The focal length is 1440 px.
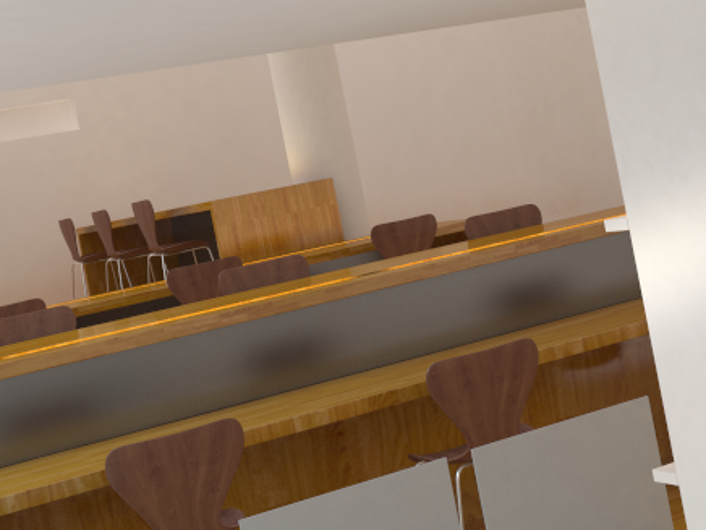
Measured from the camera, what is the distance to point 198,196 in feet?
39.1

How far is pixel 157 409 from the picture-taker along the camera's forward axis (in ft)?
15.5

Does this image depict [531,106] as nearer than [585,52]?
No

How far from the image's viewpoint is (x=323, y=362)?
4961mm

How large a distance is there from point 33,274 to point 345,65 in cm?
308

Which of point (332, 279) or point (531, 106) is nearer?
point (332, 279)

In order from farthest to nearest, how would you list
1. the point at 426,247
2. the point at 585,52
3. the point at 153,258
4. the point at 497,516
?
1. the point at 153,258
2. the point at 585,52
3. the point at 426,247
4. the point at 497,516

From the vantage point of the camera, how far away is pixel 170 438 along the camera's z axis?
3888 mm

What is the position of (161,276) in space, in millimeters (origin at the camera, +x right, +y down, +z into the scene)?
(-1484, 83, 11246)

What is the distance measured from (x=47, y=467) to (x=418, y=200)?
7.29m

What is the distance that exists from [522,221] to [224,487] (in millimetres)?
2670

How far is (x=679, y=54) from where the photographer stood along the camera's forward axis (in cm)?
164

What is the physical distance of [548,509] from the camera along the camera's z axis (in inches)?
121

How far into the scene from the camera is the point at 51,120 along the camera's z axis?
11661 mm

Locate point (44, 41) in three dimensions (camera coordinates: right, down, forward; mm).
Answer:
(-446, -324, 2084)

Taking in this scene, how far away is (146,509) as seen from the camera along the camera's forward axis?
3889 millimetres

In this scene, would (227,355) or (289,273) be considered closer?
(227,355)

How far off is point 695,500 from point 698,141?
0.46 m

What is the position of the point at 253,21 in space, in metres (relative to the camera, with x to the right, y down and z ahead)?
(-0.16, -0.39, 2.32)

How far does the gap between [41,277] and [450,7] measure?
359 inches

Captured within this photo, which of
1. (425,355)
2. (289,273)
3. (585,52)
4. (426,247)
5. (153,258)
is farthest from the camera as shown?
(153,258)

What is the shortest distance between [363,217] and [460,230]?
49.3 inches

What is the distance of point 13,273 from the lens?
11.3m
